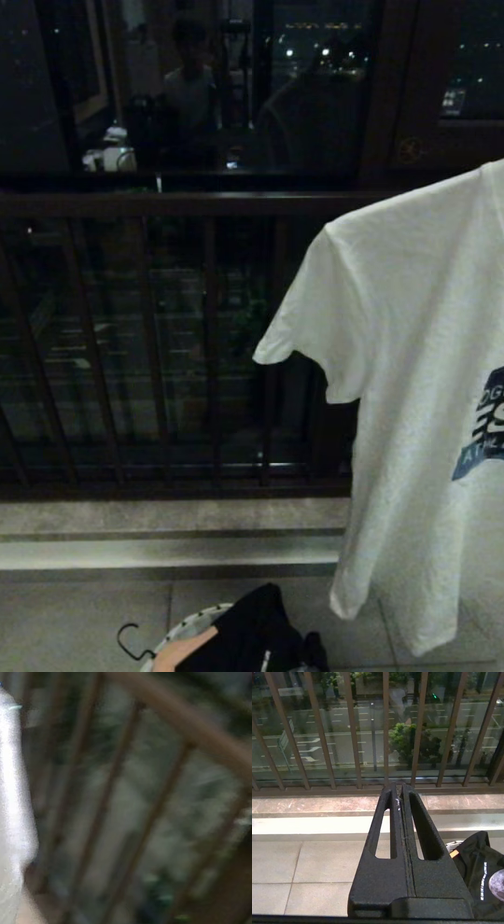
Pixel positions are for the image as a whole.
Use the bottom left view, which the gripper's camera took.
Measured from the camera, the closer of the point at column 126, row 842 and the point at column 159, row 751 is the point at column 159, row 751.
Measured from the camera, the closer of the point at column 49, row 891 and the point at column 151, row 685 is the point at column 151, row 685.
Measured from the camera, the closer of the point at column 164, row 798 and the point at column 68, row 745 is the point at column 164, row 798.
